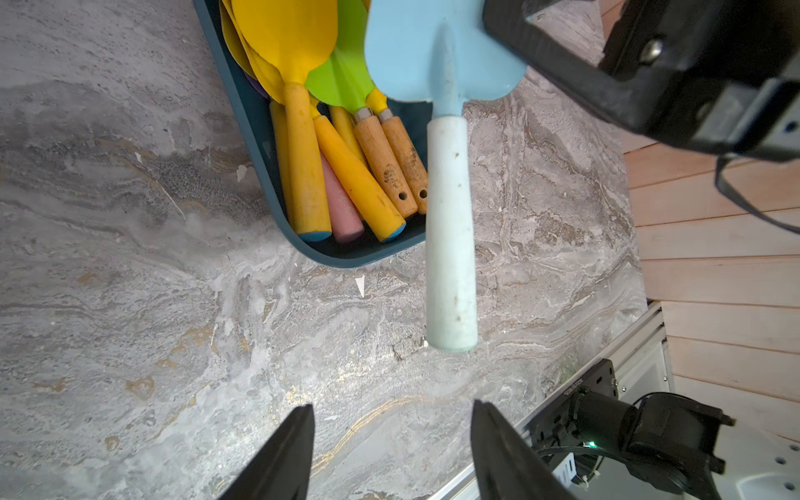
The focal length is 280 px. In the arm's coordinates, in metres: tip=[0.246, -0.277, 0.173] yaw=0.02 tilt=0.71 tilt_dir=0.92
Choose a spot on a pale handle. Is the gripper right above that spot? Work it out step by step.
Pale handle: pixel (450, 225)
Going straight down, the gripper lands at: (303, 333)
Gap right in the picture: about 0.032 m
Gap up in the picture: about 0.064 m
Picture right, in the arm's axes = (cos(yaw), sin(yaw)) = (cos(0.02), sin(0.02)) = (1.000, 0.020)
Picture up, in the arm's axes = (-sin(yaw), cos(yaw)) = (-0.020, 1.000)
Move = gap right * picture right + gap up * picture up = 0.032 * (1.000, 0.020) + 0.064 * (-0.020, 1.000) = (0.031, 0.065) m
New position = tip + move = (0.246, -0.277) + (0.031, 0.065) = (0.277, -0.212) m
Length of the move = sqrt(0.031^2 + 0.065^2) = 0.072 m
Lined up (within 0.02 m)? 0.072 >= 0.02, so no
